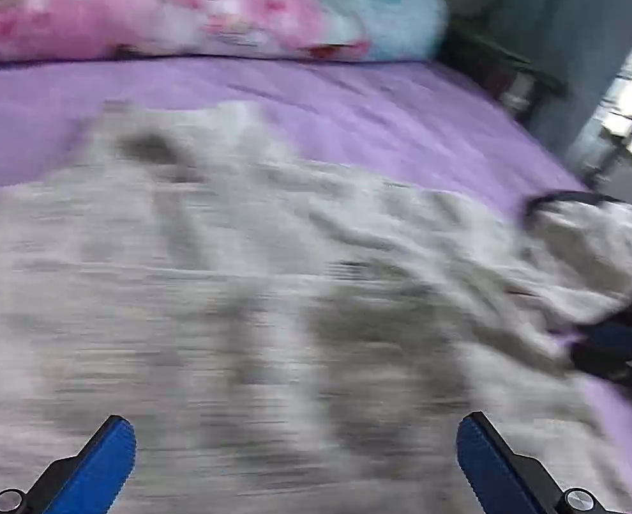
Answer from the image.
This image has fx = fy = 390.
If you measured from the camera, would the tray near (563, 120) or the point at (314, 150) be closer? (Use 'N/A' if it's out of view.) N/A
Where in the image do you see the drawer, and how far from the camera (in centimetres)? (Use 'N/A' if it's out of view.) N/A
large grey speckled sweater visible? yep
